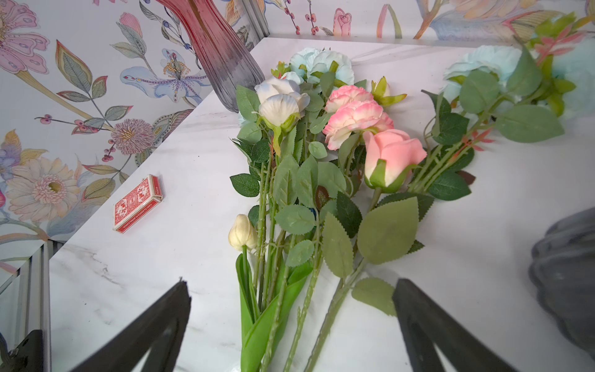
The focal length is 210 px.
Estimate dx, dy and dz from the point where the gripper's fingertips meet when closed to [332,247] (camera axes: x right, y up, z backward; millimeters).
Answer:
(40, -12, -109)

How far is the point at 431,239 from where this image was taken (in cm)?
20.3

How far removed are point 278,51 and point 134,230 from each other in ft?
1.561

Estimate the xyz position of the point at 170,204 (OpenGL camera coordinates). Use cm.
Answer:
(-21.8, -4.5, -37.8)

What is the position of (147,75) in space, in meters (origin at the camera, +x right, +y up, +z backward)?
(-0.339, 0.228, -0.493)

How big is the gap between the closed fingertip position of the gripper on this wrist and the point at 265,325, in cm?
12.4

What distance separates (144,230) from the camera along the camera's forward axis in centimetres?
37.0

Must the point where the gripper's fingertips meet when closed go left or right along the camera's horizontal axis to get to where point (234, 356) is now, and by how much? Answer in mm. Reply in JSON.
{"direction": "left", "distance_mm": 59}

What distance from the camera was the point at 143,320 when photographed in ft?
0.212

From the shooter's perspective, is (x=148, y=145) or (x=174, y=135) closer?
(x=174, y=135)

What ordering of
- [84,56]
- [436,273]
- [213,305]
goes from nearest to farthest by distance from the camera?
[436,273] → [213,305] → [84,56]

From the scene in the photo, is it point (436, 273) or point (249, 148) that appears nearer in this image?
point (436, 273)

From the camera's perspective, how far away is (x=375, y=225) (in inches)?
7.81

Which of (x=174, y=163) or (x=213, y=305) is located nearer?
(x=213, y=305)

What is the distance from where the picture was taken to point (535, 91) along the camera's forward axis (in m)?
0.175

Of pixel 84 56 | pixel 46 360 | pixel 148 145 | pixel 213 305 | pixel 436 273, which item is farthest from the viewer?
pixel 148 145

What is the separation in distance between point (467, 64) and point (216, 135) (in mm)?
402

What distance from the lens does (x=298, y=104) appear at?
0.867 ft

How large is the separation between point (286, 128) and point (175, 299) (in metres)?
0.223

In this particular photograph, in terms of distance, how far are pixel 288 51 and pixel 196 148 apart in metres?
0.299

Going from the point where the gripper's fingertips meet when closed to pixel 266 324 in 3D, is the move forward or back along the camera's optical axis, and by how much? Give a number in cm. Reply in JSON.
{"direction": "forward", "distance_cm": 9.6}

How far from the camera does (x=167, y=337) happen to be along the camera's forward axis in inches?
2.63

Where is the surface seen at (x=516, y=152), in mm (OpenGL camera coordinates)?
(231, 25, -212)

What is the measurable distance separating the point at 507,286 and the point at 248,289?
227 mm

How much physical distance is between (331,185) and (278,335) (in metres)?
0.142

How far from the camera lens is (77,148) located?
0.457 metres

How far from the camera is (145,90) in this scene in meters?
0.501
